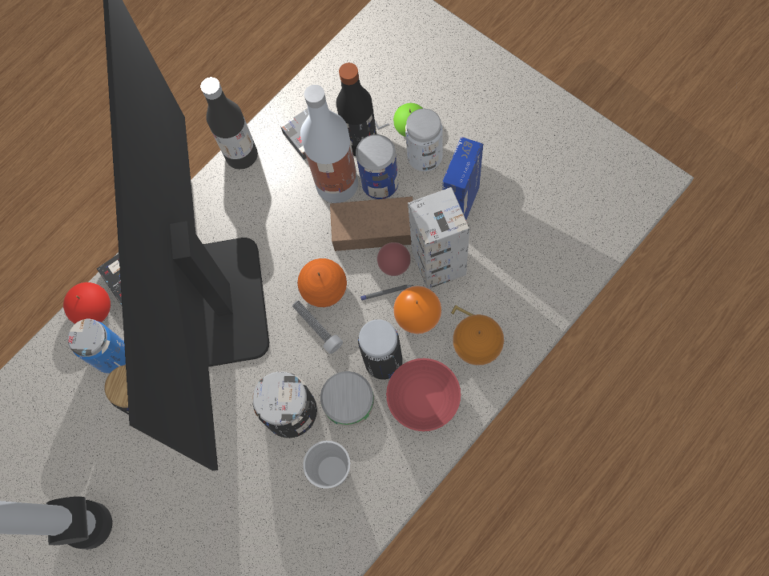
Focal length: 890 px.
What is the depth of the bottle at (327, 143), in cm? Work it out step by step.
Real size ~ 7.3 cm
Edge pixels: (304, 149), (349, 138)
Size in pixels = sqrt((349 - 304)**2 + (149 - 138)**2) = 46 px
Distance = focal length * real size / size in pixels = 890 * 7.3 / 46 = 141.2 cm
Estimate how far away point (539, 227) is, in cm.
153.1
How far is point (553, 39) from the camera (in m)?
2.488
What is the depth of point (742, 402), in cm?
212.7
